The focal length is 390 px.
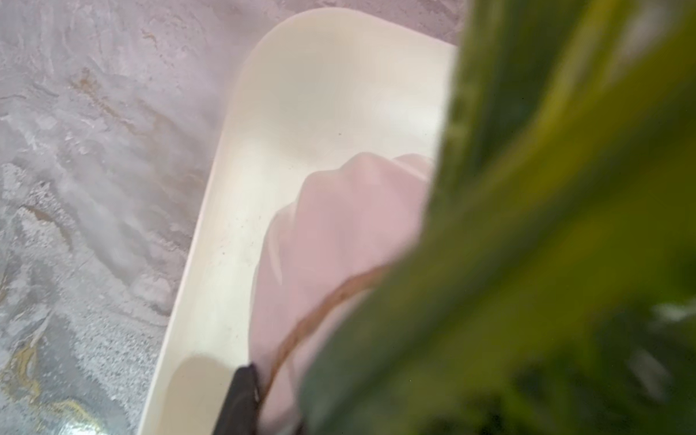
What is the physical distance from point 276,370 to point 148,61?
0.693ft

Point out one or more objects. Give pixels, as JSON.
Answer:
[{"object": "pink-flowered pot", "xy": [324, 244]}]

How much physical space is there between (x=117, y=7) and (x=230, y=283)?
18.0cm

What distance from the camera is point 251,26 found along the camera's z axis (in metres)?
0.237

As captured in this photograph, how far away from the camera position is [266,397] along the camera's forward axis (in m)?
0.090

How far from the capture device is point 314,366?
87 millimetres

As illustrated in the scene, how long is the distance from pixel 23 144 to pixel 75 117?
34 millimetres

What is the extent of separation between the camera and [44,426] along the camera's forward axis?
0.720 ft

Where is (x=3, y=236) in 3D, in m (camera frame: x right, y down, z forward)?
(-0.207, 0.012, 0.203)

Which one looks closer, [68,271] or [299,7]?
[68,271]

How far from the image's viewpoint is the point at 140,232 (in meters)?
0.227

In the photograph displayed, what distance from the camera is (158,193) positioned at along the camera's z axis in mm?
228

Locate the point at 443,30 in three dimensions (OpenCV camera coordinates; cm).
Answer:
(6.6, -12.4, 27.8)

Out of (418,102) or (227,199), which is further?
(418,102)

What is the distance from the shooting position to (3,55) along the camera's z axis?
0.193 metres

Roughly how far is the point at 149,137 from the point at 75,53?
68mm

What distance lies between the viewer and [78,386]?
224mm
